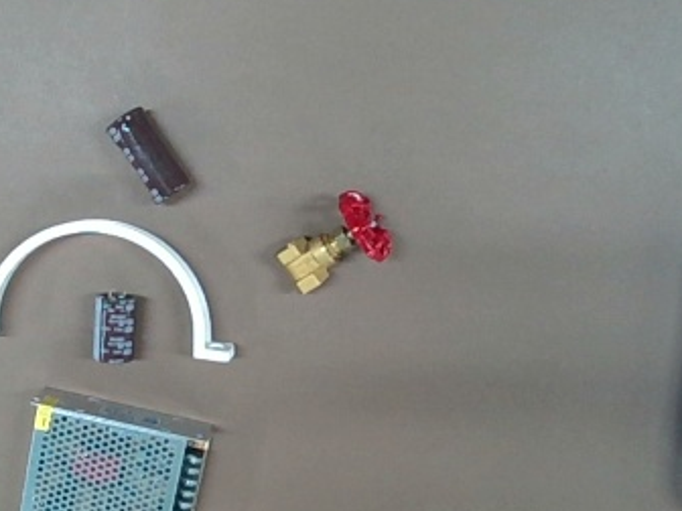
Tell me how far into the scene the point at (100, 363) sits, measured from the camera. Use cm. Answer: I'd estimate 56.1 centimeters.
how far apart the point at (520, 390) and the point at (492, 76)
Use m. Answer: I'd say 0.224 meters.
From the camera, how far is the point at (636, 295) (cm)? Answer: Close to 59.4 centimeters.
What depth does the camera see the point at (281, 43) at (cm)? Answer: It's about 54.7 centimeters away.
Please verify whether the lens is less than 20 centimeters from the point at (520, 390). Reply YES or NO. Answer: NO
